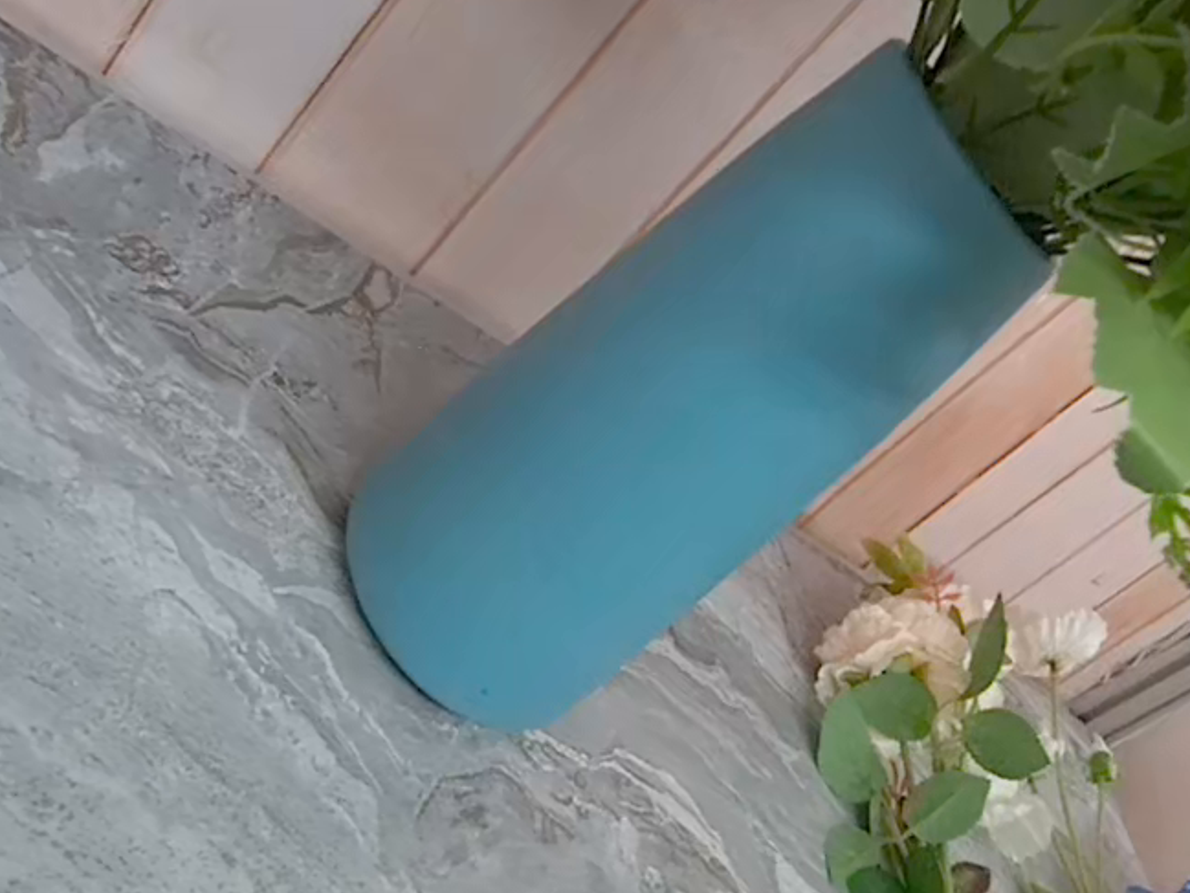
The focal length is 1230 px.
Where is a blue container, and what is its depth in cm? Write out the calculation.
Pixel: (756, 341)
Edges: (389, 654), (970, 168)
Apparent span = sqrt((970 - 389)**2 + (654 - 168)**2) = 757 px
Real span ~ 20.7 cm
Depth = focal length * real span / apparent span = 1230 * 20.7 / 757 = 33.6 cm
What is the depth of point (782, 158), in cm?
31.2
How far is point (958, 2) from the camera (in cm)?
28.3
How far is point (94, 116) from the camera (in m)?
0.413
